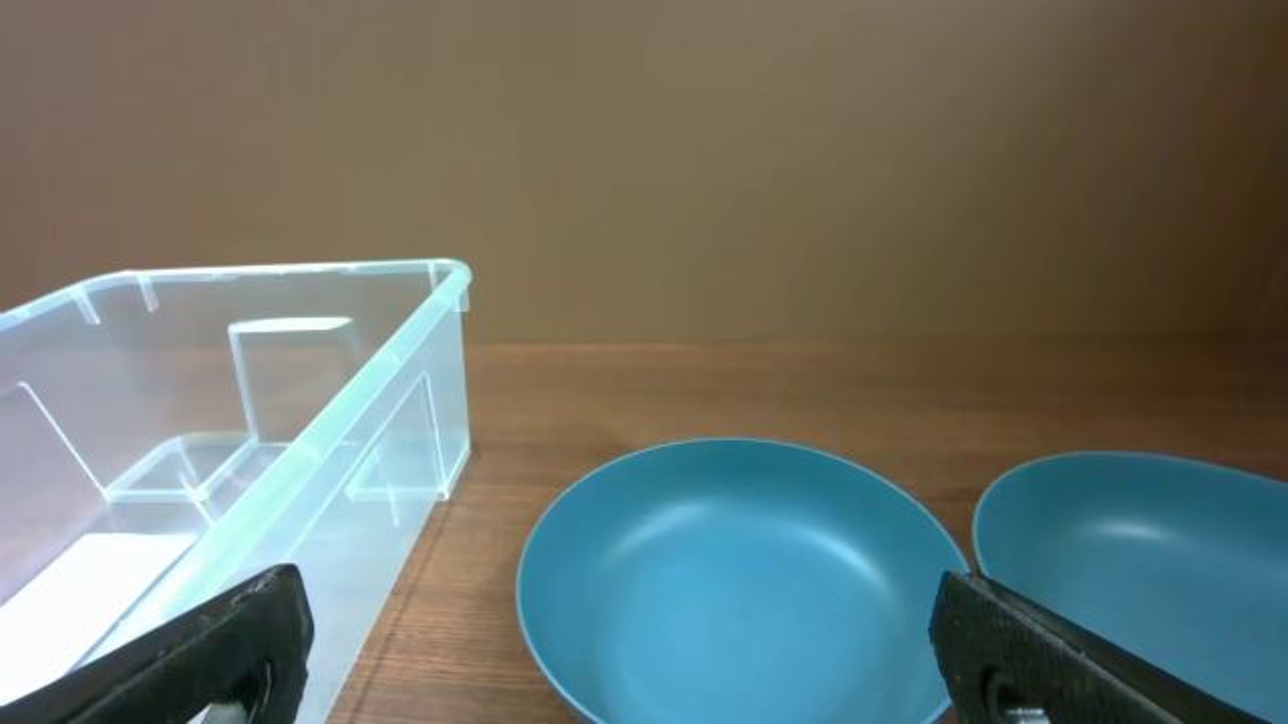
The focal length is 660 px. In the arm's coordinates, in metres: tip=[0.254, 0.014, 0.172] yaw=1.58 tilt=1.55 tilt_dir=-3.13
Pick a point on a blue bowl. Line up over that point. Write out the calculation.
Blue bowl: pixel (735, 564)
Where the gripper would land: below the picture
Offset right in the picture ≈ 0.044 m
Offset up in the picture ≈ 0.204 m
Picture right, in the arm's axes = (cos(yaw), sin(yaw)) = (cos(1.58), sin(1.58)) = (-0.009, 1.000)
Picture up, in the arm's axes = (-sin(yaw), cos(yaw)) = (-1.000, -0.009)
Move = offset right * picture right + offset up * picture up = 0.044 * (-0.009, 1.000) + 0.204 * (-1.000, -0.009) = (-0.204, 0.042) m
Target = tip + move = (0.254, 0.014) + (-0.204, 0.042) = (0.050, 0.056) m
Length of the move = sqrt((-0.204)^2 + 0.042^2) = 0.208 m
Lined up before the move (within 0.02 m)? 0.208 >= 0.02, so no
